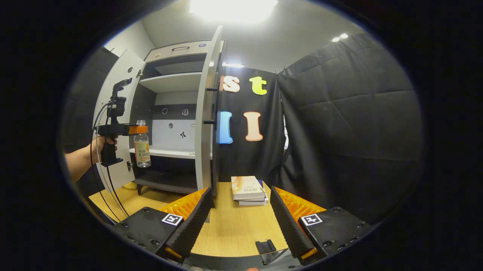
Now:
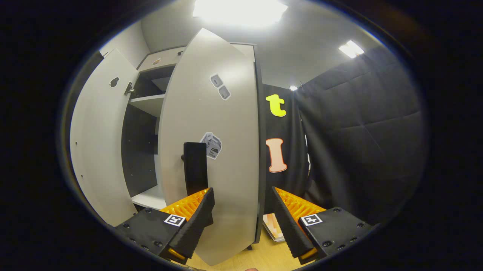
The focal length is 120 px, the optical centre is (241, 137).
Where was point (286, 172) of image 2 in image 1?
[262, 143]
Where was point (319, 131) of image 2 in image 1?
[294, 107]
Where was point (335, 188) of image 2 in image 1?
[307, 161]
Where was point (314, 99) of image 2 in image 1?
[291, 80]
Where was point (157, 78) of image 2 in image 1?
[158, 66]
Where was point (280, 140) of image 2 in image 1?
[258, 114]
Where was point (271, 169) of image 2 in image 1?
[247, 138]
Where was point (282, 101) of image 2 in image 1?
[264, 82]
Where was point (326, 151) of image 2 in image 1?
[299, 125]
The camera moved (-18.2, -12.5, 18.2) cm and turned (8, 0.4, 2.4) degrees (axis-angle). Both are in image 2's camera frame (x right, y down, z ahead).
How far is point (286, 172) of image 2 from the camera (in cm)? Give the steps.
Match in image 1: (262, 143)
Lens distortion: too large to triangulate
Depth by eye ≈ 91.7 cm
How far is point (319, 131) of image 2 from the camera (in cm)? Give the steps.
Match in image 1: (294, 107)
Lens distortion: too large to triangulate
Depth by eye ≈ 82.7 cm
